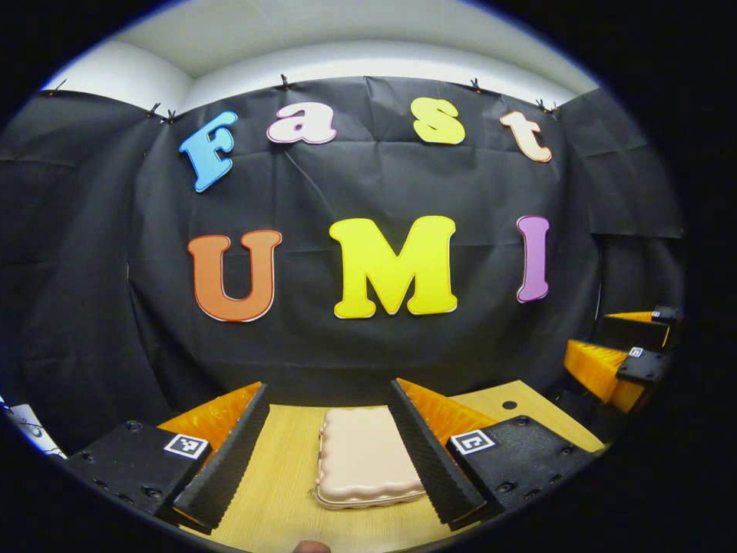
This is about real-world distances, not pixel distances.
Pixel (325, 382) and pixel (408, 200) are 0.628 metres apart.
From the viewpoint of this photo, pixel (404, 346) is 0.655 metres away.
The estimated depth of pixel (325, 382) from the camera is 0.641 metres.
Pixel (269, 127) appears at a camera distance of 0.591 metres.
In this image, the depth of pixel (408, 200) is roughly 0.634 metres.
The estimated distance from pixel (269, 127) to pixel (404, 346) is 0.870 metres.
Along the camera's viewing axis, pixel (309, 128) is 0.602 metres out.
